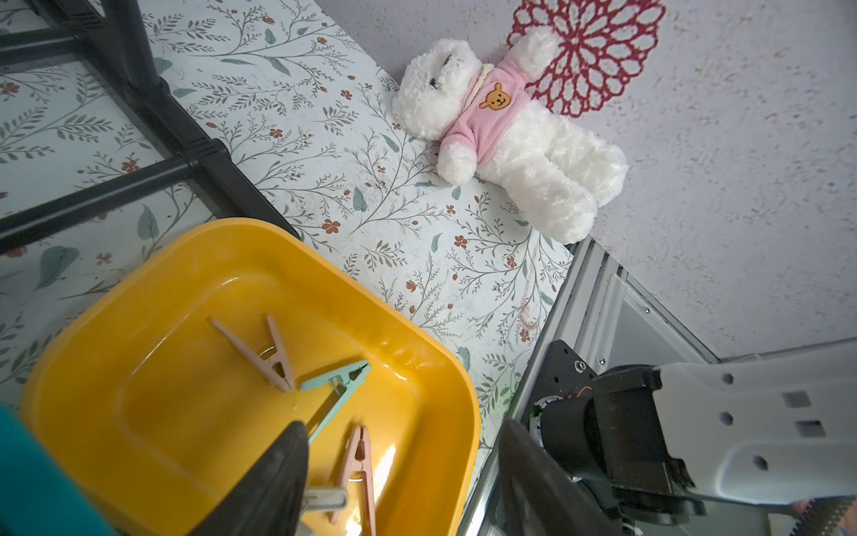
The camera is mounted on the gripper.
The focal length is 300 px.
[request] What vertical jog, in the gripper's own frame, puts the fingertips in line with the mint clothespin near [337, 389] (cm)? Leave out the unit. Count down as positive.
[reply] 10.9
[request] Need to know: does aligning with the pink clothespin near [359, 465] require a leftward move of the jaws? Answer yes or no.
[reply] yes
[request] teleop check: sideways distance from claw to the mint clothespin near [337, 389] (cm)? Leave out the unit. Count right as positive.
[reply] -5.8
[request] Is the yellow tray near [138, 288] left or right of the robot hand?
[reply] left
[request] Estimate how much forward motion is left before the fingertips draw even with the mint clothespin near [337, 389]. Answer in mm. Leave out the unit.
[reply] 116
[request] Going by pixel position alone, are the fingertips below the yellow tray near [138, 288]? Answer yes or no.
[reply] yes
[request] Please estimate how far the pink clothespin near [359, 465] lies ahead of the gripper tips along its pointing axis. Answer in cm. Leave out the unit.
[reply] 7.8
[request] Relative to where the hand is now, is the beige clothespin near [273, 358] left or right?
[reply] left
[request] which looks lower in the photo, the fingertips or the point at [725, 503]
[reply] the point at [725, 503]
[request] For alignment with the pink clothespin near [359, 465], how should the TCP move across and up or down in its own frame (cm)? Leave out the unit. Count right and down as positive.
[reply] [-3.6, 14.4]
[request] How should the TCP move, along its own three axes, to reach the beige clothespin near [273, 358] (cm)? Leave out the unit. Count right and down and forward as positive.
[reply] [-10.6, 8.1, 11.9]
